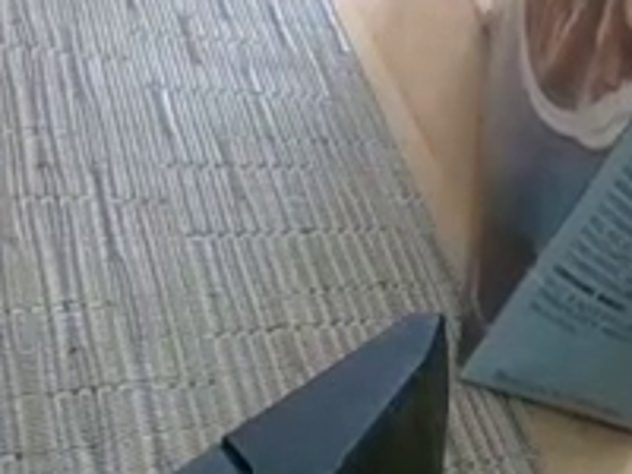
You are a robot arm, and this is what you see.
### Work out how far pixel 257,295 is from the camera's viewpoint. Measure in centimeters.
25.7 cm from the camera.

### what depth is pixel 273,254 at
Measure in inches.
The camera is 10.6 in from pixel 273,254.

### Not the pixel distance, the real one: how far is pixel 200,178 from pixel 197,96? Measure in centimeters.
It's about 3.3 cm.

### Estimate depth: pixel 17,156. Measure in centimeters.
It's roughly 26.6 cm from the lens.

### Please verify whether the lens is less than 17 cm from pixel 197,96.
No.

